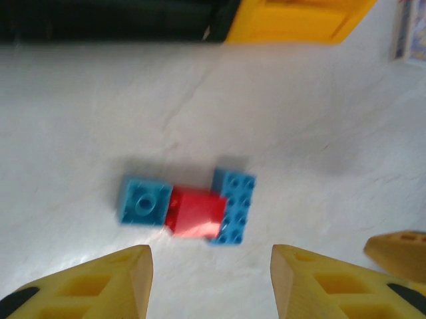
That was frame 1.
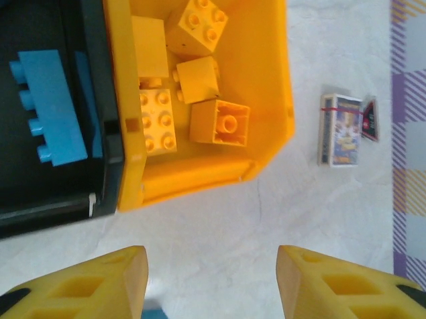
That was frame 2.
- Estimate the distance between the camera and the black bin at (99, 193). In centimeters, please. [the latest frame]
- 14.7 centimeters
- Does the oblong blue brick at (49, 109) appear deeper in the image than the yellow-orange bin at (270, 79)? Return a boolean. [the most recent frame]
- false
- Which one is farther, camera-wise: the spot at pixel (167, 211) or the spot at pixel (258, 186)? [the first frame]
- the spot at pixel (258, 186)
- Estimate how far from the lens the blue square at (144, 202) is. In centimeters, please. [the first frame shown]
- 18.5 centimeters
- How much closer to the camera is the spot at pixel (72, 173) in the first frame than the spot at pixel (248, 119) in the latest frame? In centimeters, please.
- 3.0 centimeters
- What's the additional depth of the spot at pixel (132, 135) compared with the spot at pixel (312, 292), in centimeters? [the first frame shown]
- 13.2 centimeters
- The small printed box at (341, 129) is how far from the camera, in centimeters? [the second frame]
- 32.2 centimeters
